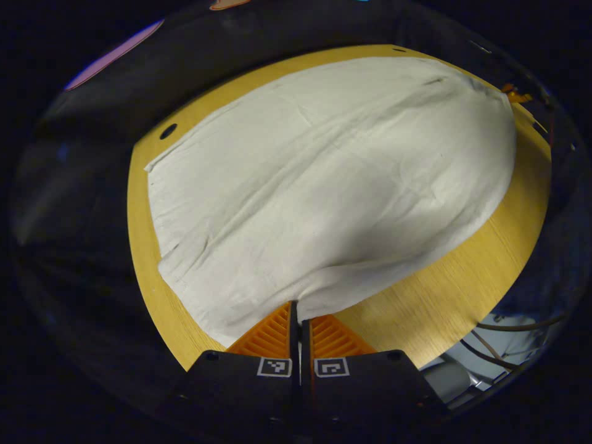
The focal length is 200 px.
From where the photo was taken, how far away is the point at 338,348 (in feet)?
0.257

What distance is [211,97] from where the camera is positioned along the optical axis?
32.7cm

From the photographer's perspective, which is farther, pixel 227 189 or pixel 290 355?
pixel 227 189

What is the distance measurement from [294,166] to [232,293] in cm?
16.1

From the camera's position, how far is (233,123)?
0.875 feet

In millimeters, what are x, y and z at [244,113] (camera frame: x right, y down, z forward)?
(-86, -201, 271)

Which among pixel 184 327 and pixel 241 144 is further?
pixel 241 144

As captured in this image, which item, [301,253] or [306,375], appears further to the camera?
[301,253]

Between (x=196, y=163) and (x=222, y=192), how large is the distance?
0.293 feet

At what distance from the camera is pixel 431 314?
0.419ft

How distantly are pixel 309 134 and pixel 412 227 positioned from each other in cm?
16.8

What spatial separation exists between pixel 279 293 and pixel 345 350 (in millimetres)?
96

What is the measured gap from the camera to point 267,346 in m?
0.082

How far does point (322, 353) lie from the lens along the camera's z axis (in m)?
0.076

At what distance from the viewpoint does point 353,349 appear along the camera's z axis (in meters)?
0.075

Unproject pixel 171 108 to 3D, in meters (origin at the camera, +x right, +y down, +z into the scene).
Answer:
(-0.342, -0.354, 0.372)

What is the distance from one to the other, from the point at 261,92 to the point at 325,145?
0.218 meters

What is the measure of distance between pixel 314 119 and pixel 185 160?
0.664 ft

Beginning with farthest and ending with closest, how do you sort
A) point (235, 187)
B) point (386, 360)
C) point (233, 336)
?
point (235, 187) → point (233, 336) → point (386, 360)

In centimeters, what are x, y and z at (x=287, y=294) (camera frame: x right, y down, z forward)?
(-0.8, 7.1, 16.0)

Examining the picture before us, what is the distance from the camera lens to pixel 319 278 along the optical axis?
0.512ft

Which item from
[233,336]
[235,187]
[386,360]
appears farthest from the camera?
[235,187]

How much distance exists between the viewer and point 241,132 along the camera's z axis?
0.252m
